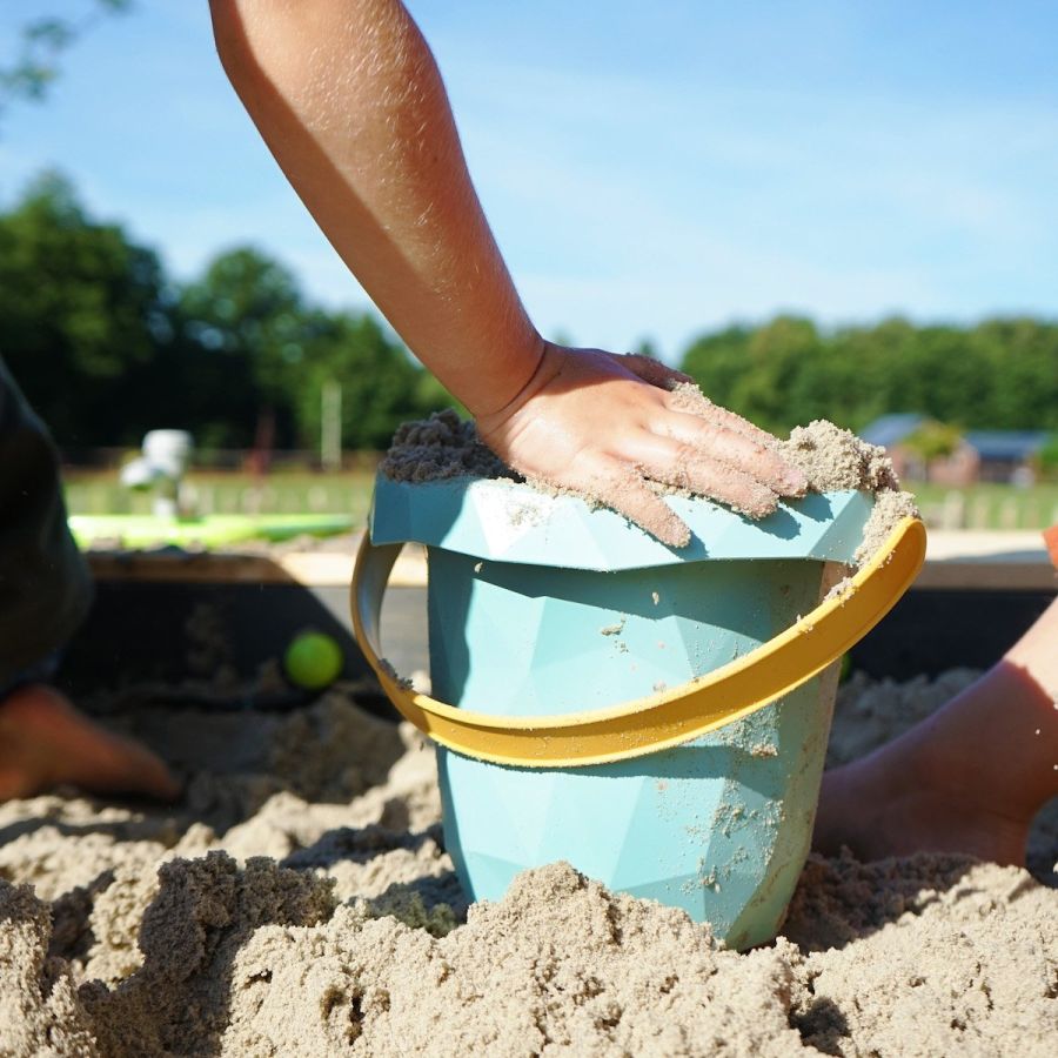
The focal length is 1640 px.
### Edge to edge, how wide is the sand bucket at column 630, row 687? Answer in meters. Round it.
0.17 m

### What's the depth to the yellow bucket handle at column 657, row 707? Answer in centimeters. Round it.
55 cm

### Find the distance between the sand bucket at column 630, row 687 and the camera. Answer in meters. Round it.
0.56 m

